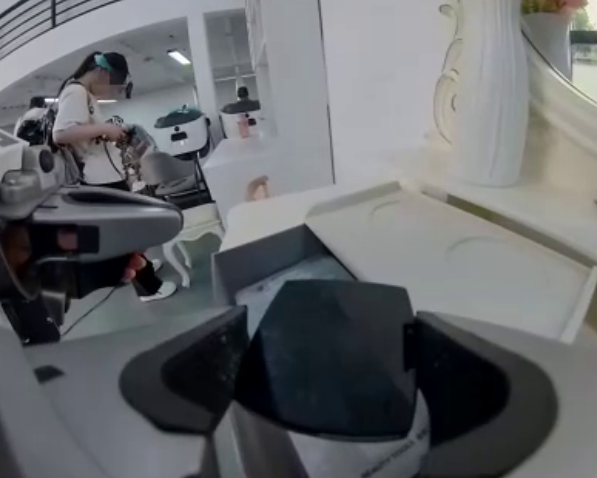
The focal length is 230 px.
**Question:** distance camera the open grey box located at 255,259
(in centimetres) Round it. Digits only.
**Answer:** 25

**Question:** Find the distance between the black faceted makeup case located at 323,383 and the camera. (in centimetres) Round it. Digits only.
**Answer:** 9

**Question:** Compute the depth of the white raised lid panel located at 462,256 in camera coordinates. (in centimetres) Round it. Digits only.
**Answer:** 16

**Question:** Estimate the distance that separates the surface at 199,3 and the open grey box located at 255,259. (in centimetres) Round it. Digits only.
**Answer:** 359

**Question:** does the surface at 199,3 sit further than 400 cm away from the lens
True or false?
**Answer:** False.

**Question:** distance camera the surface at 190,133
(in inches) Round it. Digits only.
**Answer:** 84

